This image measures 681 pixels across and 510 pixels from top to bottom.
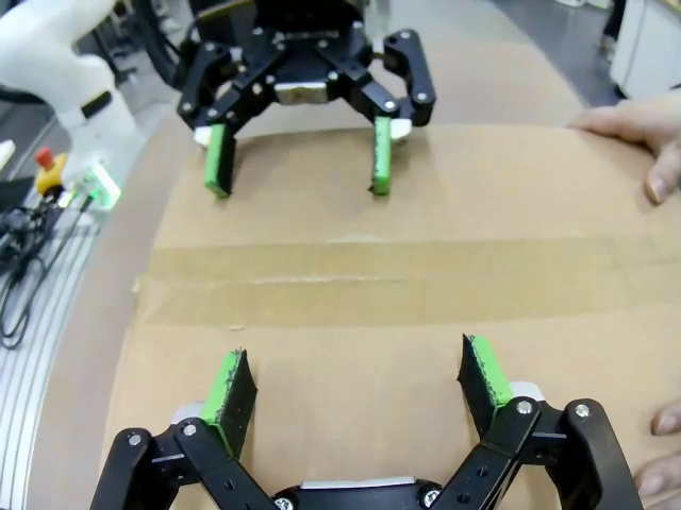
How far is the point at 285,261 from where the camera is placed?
0.194 m

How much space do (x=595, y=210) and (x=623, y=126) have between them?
8.9 centimetres

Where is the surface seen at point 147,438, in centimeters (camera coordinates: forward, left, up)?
(9.2, 5.4, -4.9)

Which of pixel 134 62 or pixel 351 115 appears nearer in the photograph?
pixel 351 115

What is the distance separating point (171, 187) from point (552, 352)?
398 mm

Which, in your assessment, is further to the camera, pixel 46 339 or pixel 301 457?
pixel 46 339

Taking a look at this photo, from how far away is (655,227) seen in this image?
184mm

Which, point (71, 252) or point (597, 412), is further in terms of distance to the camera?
point (71, 252)

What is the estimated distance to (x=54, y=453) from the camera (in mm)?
232

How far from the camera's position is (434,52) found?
54.7cm

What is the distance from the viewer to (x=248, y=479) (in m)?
0.077

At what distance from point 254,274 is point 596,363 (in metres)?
0.170

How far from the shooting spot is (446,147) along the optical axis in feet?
0.780

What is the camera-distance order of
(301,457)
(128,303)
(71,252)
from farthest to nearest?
1. (71,252)
2. (128,303)
3. (301,457)

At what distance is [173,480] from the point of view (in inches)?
3.79

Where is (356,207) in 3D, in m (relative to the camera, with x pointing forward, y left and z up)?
(0.212, -0.009, 0.030)

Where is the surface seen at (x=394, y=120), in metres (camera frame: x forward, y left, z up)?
(0.203, -0.029, 0.078)

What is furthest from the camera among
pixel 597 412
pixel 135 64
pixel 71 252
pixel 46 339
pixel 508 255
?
pixel 135 64

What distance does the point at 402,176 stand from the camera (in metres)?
0.224

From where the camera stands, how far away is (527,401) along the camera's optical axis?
9.2cm

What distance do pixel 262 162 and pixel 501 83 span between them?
41.1 cm

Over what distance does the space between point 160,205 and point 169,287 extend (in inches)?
9.23

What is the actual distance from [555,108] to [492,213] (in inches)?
14.07
